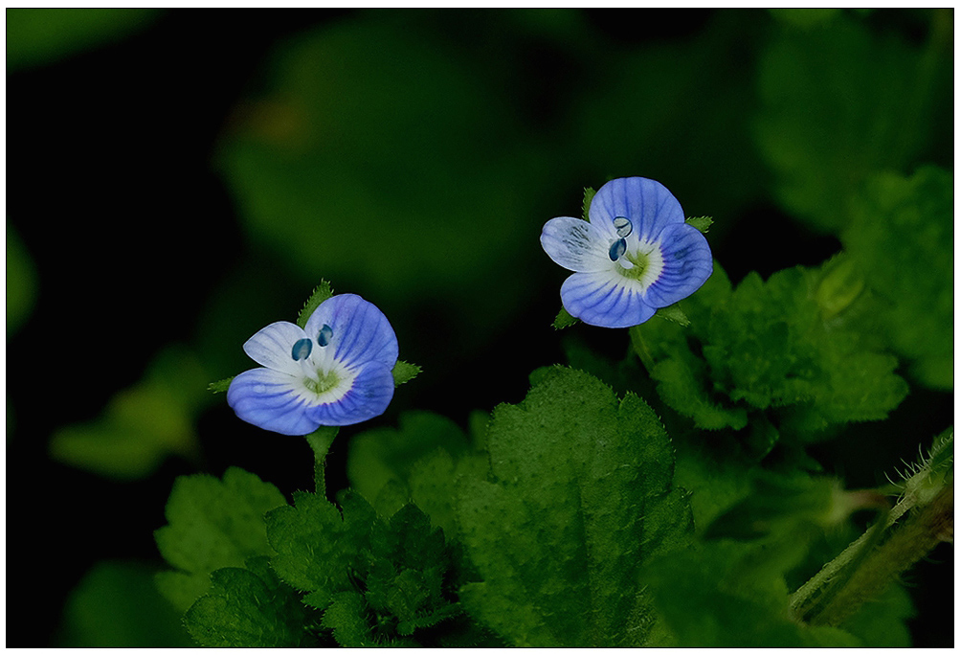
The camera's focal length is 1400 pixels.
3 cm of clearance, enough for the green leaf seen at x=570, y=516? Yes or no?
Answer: yes
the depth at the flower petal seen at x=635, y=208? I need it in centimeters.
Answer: It's 8.9 cm away.
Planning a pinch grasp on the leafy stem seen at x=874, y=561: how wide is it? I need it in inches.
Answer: 0.1 in wide.
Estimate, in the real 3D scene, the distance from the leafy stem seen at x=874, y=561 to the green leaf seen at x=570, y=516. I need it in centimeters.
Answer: Best guess: 1.7 cm.
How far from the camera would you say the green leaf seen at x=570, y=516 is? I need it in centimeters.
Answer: It's about 8.0 cm away.
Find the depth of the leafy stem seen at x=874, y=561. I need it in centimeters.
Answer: Roughly 8.0 cm from the viewpoint.
